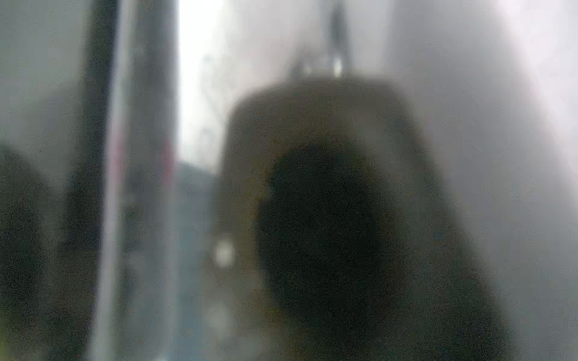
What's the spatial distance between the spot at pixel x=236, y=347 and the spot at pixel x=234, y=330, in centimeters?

0.5 centimeters

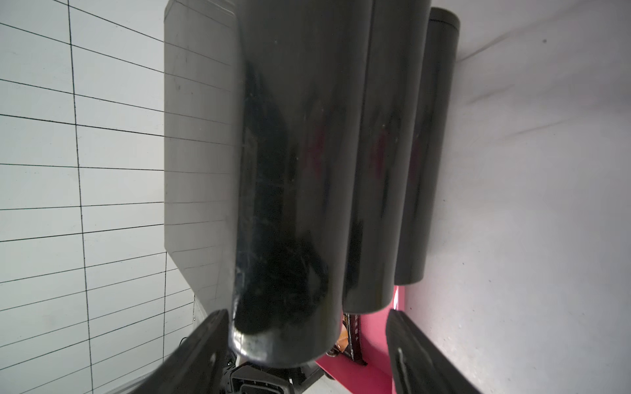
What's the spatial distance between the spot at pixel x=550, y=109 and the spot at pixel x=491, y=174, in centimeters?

5.0 centimeters

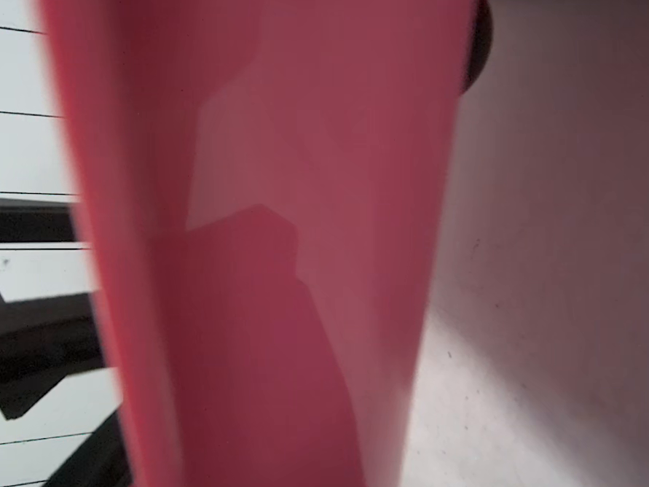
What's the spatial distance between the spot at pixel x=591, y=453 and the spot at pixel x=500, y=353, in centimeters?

3.4 centimeters

